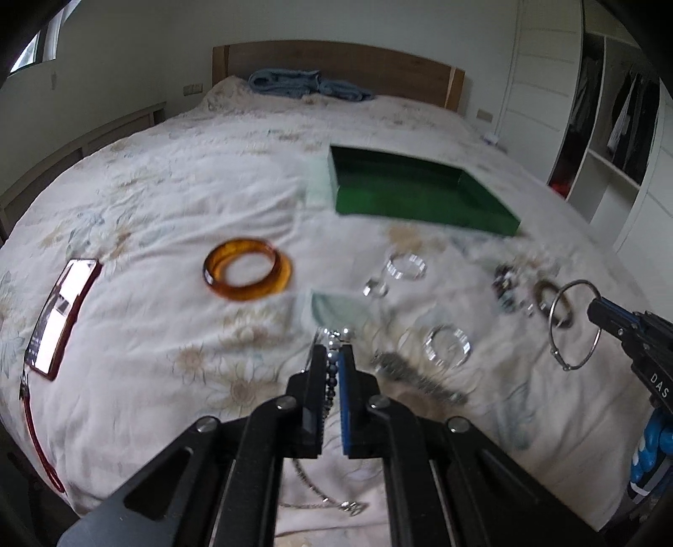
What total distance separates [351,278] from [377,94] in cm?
184.3

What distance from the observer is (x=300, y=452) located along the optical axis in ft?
0.20

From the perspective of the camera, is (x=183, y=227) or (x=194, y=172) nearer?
(x=183, y=227)

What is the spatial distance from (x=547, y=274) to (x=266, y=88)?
1560mm

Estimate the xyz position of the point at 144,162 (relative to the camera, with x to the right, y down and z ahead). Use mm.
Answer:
(-452, -290, 447)

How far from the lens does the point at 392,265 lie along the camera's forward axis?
255 mm

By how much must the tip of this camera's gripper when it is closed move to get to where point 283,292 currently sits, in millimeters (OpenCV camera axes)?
(-43, -27, 89)

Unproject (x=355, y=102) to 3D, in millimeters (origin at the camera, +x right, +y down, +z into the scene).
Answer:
(132, -1065, 1245)

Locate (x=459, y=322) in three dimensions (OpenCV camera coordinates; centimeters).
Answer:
(11.3, 3.5, 21.1)

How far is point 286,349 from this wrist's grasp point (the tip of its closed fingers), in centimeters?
6.3

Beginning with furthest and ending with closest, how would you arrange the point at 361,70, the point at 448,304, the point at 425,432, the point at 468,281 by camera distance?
the point at 361,70
the point at 468,281
the point at 448,304
the point at 425,432

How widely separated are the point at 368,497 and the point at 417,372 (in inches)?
3.86

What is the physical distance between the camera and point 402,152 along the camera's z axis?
583mm

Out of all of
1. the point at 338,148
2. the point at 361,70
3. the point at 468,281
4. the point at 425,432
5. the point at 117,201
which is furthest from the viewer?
the point at 361,70

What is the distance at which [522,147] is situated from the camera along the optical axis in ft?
4.65

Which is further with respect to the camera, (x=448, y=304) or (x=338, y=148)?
(x=338, y=148)

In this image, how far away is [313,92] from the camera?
47.79 inches

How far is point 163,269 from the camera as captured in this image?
219 mm

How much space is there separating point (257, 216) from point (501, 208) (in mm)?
399

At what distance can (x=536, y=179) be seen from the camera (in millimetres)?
791

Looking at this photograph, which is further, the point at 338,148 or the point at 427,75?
the point at 427,75

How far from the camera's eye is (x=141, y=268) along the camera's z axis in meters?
0.22

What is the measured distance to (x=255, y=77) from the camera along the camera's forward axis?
1076 millimetres

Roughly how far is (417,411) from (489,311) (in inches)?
5.26

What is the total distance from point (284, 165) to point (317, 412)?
0.44m

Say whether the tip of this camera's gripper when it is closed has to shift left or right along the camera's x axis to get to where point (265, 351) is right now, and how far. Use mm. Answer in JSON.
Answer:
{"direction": "left", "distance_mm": 49}

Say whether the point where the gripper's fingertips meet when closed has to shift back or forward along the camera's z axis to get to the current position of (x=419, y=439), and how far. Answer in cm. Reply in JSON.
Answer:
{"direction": "back", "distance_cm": 7.7}
